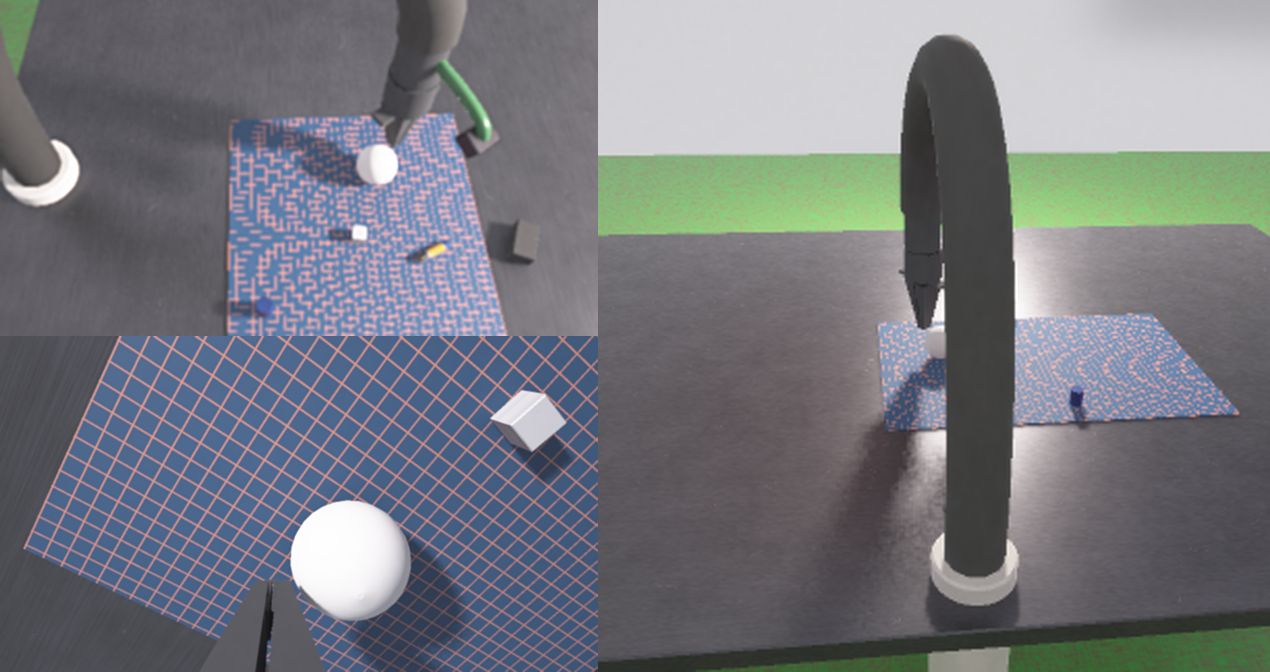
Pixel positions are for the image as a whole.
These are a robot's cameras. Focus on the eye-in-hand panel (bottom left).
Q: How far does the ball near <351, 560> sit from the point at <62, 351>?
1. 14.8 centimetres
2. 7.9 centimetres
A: 1
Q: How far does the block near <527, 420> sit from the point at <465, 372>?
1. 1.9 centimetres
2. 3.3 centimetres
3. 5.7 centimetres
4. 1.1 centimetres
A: 2
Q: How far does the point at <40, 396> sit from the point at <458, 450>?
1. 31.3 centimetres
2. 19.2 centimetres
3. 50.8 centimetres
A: 2
